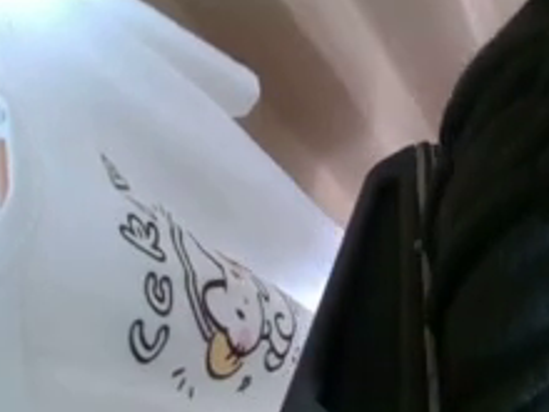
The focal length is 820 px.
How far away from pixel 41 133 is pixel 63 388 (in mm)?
164

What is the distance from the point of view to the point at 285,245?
891 millimetres

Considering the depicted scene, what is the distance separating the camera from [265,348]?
0.686 metres

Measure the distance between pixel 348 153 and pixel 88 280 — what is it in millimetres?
692

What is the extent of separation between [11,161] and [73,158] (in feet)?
0.276

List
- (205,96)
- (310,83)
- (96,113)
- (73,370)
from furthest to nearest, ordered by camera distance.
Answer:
(310,83)
(205,96)
(96,113)
(73,370)

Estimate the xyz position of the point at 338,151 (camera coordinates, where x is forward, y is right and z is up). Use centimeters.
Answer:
(114.3, 9.5, 7.8)

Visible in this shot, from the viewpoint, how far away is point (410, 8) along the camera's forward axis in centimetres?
103.8

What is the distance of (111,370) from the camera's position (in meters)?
0.510

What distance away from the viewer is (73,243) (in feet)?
1.635

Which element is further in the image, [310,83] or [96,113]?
[310,83]

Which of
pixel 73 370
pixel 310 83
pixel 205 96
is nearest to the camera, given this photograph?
pixel 73 370

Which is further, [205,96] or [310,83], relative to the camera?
[310,83]

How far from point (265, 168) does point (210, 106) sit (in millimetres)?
115

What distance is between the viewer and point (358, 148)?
1.133 m

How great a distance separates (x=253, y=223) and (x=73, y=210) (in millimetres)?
328

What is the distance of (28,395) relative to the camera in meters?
0.402

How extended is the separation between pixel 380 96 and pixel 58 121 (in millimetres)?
625

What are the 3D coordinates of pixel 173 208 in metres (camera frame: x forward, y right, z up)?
(0.717, -0.081, -0.001)

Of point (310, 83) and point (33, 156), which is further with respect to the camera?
point (310, 83)

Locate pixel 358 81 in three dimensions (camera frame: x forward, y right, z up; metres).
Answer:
(1.030, 0.111, 0.160)

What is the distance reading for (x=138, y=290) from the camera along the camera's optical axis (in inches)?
21.43

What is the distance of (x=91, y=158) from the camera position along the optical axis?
589mm
